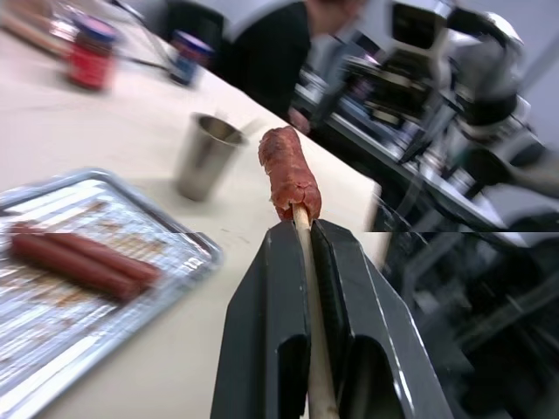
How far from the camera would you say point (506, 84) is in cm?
34.4

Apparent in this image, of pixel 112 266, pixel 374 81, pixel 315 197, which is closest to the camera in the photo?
pixel 315 197

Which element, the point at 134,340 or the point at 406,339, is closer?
the point at 406,339

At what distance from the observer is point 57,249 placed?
23.0 cm

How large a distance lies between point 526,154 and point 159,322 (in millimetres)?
411

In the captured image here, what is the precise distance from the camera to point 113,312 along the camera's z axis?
0.227 meters

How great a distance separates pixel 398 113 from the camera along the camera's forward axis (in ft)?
1.067

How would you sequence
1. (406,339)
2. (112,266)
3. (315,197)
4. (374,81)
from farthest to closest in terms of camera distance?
1. (374,81)
2. (112,266)
3. (315,197)
4. (406,339)

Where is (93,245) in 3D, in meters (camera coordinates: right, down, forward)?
(-0.132, 0.025, 0.246)

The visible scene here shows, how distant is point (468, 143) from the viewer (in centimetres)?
41.5

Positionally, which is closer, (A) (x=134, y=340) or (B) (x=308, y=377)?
(B) (x=308, y=377)

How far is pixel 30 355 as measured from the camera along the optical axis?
0.602 ft

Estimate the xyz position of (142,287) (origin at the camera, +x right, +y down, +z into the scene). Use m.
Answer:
(-0.098, 0.056, 0.250)

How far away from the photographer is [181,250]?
0.302m

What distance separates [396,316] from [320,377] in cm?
1.8

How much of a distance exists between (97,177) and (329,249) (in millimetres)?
300

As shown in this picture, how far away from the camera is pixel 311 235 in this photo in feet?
0.308

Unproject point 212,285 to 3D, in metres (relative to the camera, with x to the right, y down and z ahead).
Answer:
(-0.056, 0.064, 0.297)

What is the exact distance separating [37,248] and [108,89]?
0.326 metres

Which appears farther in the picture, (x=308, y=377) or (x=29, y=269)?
(x=29, y=269)

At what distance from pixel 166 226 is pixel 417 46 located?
0.271 meters

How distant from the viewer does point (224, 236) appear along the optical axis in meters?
0.354

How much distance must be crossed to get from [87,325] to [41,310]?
28mm
